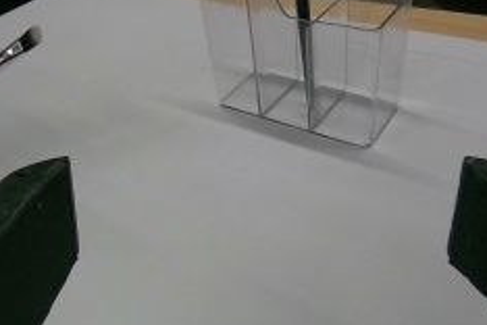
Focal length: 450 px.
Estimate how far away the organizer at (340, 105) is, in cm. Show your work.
True size ≈ 13.1 cm
Edges: (208, 41), (403, 56)
Size in the image = √((403 - 208)² + (56 - 41)²) = 196 px
Distance = focal length · true size / size in the image = 450 · 13.1 / 196 = 30.1 cm
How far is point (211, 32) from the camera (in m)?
0.321
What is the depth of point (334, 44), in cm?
26.4
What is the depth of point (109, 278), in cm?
24.8
